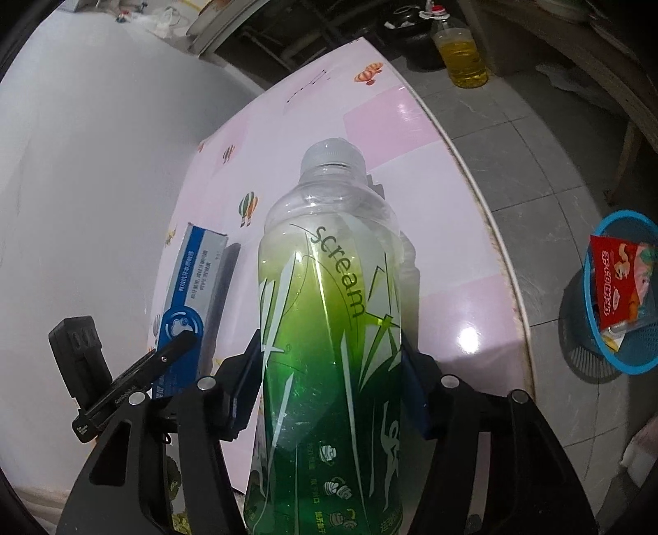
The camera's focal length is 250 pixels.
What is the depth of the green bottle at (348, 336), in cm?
9.2
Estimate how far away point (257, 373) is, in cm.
9.0
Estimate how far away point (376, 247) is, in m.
0.10
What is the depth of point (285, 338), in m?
0.08
